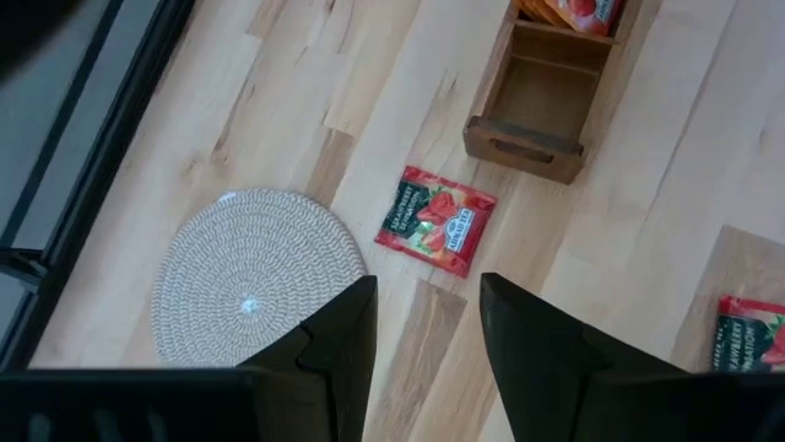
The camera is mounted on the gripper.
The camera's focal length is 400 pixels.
[request] Which direction, left or right from the camera's perspective, does the white woven disc travel if someone pushes it directly toward the red sachet at (434,222)?
[reply] right
[request] Scanning the photo from right to left, which object comes up first: the white woven disc or the red sachet at (434,222)?
[reply] the red sachet
